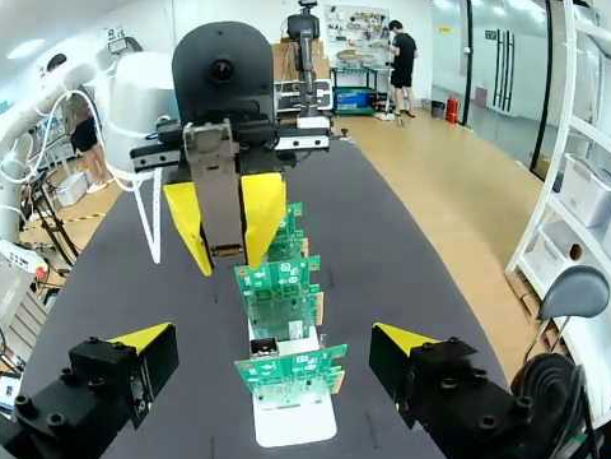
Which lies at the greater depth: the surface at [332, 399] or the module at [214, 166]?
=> The surface at [332, 399]
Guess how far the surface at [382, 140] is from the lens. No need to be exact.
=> Around 280 centimeters
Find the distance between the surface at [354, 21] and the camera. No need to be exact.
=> Around 306 centimeters
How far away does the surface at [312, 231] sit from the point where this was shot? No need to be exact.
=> Around 46 centimeters
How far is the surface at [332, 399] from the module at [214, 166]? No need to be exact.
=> Around 26 centimeters
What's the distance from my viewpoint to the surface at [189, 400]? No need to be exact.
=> Around 23 centimeters
